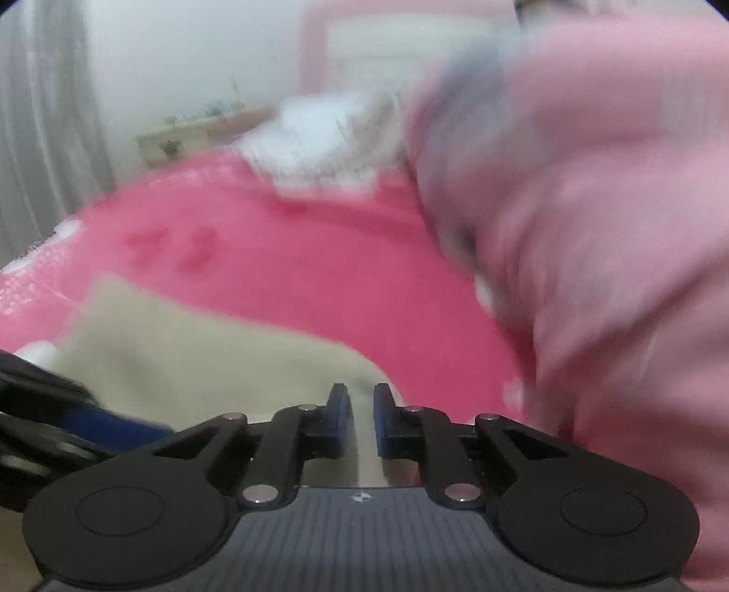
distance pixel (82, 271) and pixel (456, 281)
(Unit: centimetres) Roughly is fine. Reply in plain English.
Measured point to point, pixel (82, 271) and pixel (456, 281) are 49 centimetres apart.
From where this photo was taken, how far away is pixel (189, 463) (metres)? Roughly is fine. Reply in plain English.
The range from the camera to pixel (189, 463) is 0.06 metres.
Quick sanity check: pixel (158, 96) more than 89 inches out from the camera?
No.
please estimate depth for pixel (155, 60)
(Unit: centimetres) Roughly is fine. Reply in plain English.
The distance from the camera to pixel (155, 60) is 114 centimetres.
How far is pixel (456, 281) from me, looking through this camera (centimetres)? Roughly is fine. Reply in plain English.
Looking through the camera, pixel (456, 281) is about 31 centimetres away.
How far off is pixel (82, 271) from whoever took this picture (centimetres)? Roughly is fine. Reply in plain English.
Along the camera's viewing axis, pixel (82, 271) is 37 centimetres out.
